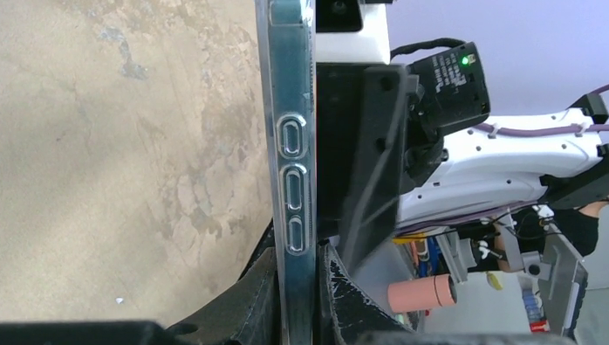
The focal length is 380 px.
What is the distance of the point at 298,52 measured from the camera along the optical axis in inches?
3.33

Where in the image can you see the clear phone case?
[290, 187]

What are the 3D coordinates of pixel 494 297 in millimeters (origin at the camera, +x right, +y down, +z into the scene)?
(1380, 906, 2608)

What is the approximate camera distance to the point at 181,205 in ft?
1.31

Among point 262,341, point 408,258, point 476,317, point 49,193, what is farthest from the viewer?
point 476,317

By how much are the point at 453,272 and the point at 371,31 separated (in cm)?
139.4

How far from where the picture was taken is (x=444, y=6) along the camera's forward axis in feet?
2.06

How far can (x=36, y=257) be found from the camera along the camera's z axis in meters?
0.27

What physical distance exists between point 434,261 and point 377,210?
3.100 feet

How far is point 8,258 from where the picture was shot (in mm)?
257

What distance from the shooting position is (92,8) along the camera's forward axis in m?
0.38

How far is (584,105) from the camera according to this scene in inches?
15.25

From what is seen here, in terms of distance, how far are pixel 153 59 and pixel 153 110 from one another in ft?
0.21

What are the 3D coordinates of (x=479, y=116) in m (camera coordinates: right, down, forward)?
(0.130, -0.041, 0.274)

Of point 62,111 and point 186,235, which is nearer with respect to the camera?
point 62,111

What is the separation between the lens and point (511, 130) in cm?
37.4

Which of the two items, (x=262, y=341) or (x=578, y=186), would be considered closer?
(x=262, y=341)

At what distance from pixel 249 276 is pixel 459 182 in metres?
0.41
